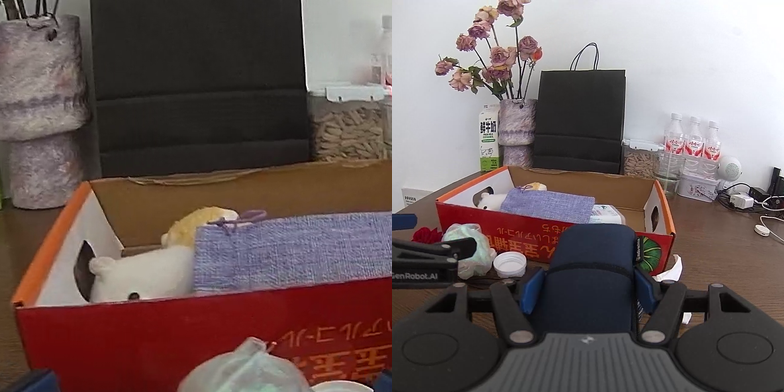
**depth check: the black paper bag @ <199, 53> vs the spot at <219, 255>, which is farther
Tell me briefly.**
I'd go with the black paper bag @ <199, 53>.

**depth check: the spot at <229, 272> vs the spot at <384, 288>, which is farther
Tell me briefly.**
I'd go with the spot at <229, 272>.

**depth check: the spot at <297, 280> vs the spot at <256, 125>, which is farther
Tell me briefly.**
I'd go with the spot at <256, 125>.

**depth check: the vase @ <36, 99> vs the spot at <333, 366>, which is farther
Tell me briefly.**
I'd go with the vase @ <36, 99>.

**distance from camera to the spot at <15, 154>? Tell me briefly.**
Around 61.2 cm.

